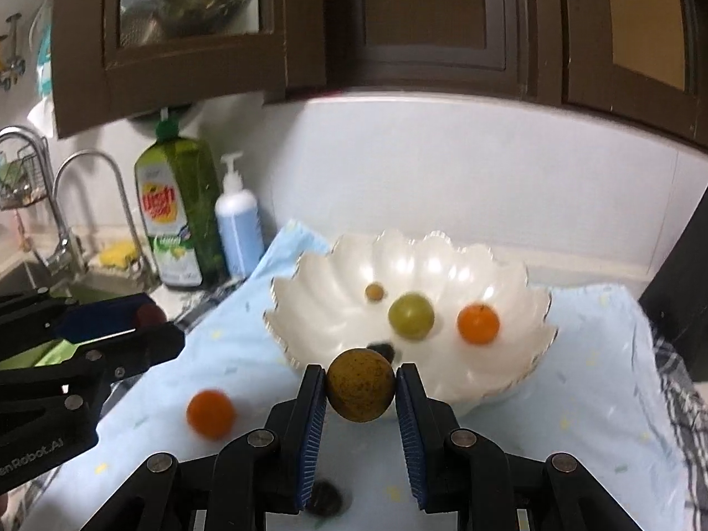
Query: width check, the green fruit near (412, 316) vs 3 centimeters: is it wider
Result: yes
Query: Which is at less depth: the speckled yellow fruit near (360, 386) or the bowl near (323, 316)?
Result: the speckled yellow fruit
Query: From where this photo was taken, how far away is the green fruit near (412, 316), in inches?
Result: 13.4 inches
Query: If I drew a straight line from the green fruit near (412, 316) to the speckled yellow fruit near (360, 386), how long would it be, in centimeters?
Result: 23.5 centimeters
